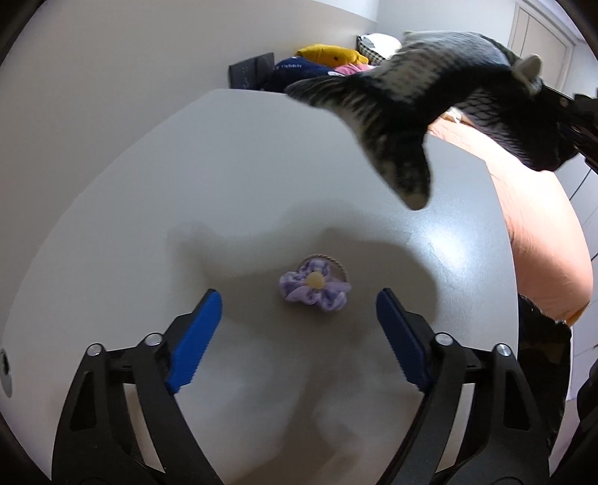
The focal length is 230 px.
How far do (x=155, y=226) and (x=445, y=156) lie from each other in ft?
1.141

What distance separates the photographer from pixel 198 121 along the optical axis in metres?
0.277

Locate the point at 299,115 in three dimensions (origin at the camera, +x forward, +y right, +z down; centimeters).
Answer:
(28.5, -0.2, -16.8)

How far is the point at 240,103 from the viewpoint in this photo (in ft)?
1.015

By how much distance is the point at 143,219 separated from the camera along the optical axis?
0.174 meters

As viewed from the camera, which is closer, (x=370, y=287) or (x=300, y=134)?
(x=370, y=287)

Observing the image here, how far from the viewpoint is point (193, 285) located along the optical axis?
0.143 metres

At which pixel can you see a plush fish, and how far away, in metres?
(404, 101), 0.076 metres

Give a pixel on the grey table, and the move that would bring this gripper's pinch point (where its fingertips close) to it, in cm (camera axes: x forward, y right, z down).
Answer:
(112,231), offset (3.3, -17.7, -4.0)

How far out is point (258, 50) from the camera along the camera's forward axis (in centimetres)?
40.3

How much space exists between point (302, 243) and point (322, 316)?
0.056 metres

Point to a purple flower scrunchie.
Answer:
[315, 286]

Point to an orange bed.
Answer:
[542, 231]

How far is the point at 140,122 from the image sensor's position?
9.70 inches

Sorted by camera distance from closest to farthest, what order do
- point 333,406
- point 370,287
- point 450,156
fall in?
point 333,406 → point 370,287 → point 450,156

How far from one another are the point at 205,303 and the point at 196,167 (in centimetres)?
16.9

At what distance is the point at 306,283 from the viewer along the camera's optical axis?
0.138m

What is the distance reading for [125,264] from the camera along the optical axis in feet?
0.481

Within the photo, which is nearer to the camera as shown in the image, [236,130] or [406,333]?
[406,333]

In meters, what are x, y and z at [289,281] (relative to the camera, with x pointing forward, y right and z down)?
(0.140, -0.007, 0.027)

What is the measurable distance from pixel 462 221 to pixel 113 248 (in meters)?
0.330
